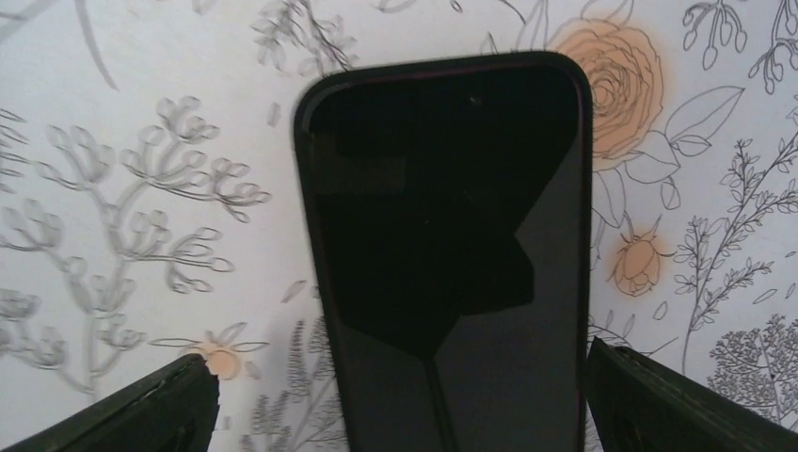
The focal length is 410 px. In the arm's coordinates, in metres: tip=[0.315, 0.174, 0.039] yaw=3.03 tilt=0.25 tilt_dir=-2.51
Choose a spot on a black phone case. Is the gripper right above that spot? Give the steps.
Black phone case: pixel (422, 70)
Going straight down, the gripper lands at: (394, 321)
Gap right in the picture ≈ 0.009 m
Gap up in the picture ≈ 0.069 m
Picture right, in the arm's axes = (cos(yaw), sin(yaw)) = (cos(3.03), sin(3.03)) = (-0.994, 0.111)
Picture up, in the arm's axes = (-sin(yaw), cos(yaw)) = (-0.111, -0.994)
Move = gap right × picture right + gap up × picture up = 0.009 × (-0.994, 0.111) + 0.069 × (-0.111, -0.994) = (-0.017, -0.068) m
New position = tip + move = (0.315, 0.174) + (-0.017, -0.068) = (0.298, 0.106) m
Distance to move = √((-0.017)² + (-0.068)²) = 0.070 m
Lined up (within 0.02 m)? 0.070 ≥ 0.02, so no
